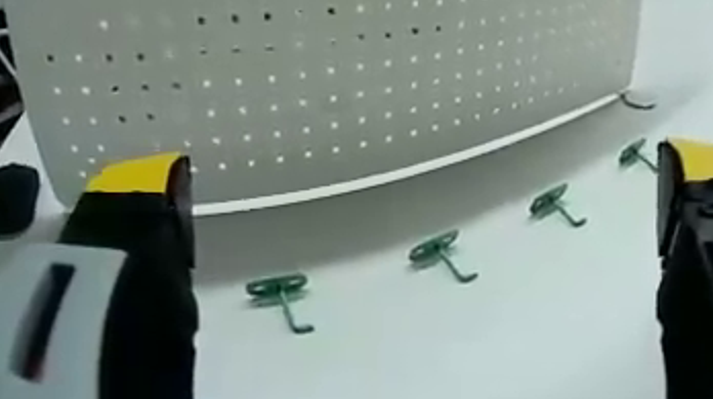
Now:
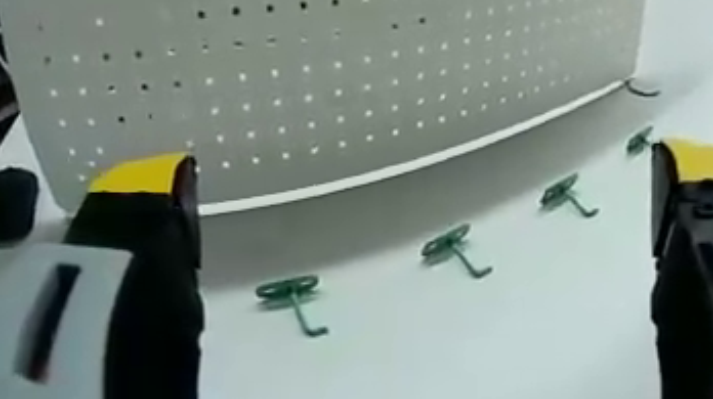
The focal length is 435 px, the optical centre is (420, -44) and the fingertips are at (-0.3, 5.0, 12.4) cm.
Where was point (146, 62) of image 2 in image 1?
[147, 64]
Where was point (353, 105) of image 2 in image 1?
[347, 111]
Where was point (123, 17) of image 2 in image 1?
[126, 21]
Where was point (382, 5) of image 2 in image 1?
[376, 14]
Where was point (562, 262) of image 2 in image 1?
[551, 270]
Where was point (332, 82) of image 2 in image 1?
[327, 89]
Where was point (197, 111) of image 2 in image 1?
[195, 113]
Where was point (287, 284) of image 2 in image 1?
[276, 282]
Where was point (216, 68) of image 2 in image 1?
[214, 72]
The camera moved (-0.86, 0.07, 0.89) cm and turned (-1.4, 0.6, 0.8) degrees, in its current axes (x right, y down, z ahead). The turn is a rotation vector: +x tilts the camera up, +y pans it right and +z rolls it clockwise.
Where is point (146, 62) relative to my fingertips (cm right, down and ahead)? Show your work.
Same point in image 1: (147, 64)
Lens distortion: too large to triangulate
Estimated depth ≈ 26.0 cm
Right of the camera ≈ -19.6 cm
Down from the camera ≈ 7.6 cm
Offset = (right, down, depth) − fingertips = (-19.6, 7.6, 26.0) − (-0.3, 5.0, 12.4) = (-19.3, 2.6, 13.6) cm
Between the fingers? no
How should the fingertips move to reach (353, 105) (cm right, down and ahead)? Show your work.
Same point in image 1: (347, 111)
Lens distortion: small
Without the rotation = (347, 111) rotated by (1.4, -0.6, -0.8) degrees = (345, 100)
Disparity in x = 345 − 353 = -8 px, too small to triangulate
Estimated depth ≈ 35.0 cm
Right of the camera ≈ -5.7 cm
Down from the camera ≈ 12.7 cm
Offset = (right, down, depth) − fingertips = (-5.7, 12.7, 35.0) − (-0.3, 5.0, 12.4) = (-5.4, 7.7, 22.6) cm
Between the fingers? no
